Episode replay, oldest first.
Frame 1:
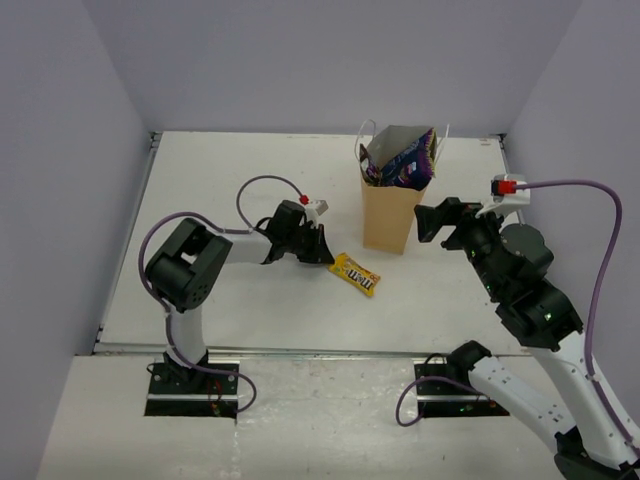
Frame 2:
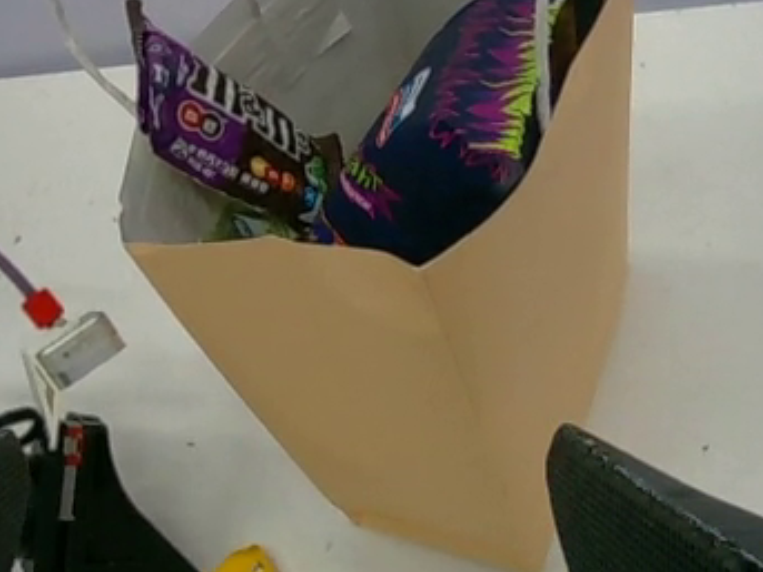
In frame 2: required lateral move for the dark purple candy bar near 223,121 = left
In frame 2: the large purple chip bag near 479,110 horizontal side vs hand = right
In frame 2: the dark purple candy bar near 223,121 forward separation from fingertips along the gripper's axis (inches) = 7.9
